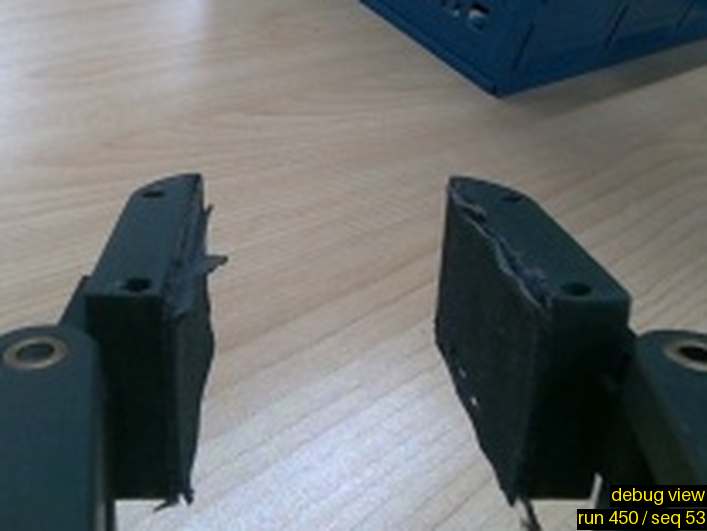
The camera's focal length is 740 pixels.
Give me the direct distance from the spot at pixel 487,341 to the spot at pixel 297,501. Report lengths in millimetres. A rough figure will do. The spot at pixel 487,341 and the spot at pixel 297,501 are 114 millimeters apart.
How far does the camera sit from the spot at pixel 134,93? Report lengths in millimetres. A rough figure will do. The spot at pixel 134,93 is at a depth of 302 millimeters.
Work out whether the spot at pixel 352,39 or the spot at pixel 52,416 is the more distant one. Comparing the spot at pixel 352,39 with the spot at pixel 52,416, the object at greater depth is the spot at pixel 352,39.
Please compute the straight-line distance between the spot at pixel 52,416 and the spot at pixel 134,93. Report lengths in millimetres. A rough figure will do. A straight line from the spot at pixel 52,416 to the spot at pixel 134,93 would be 261 millimeters long.
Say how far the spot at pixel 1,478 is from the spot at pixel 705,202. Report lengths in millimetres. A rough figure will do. The real-world distance between the spot at pixel 1,478 and the spot at pixel 705,202 is approximately 353 millimeters.
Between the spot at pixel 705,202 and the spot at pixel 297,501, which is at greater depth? In terms of distance to the camera, between the spot at pixel 705,202 and the spot at pixel 297,501 the larger belongs to the spot at pixel 705,202.
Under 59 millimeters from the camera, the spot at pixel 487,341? No
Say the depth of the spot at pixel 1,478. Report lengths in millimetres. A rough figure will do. By my estimate, the spot at pixel 1,478 is 57 millimeters from the camera.
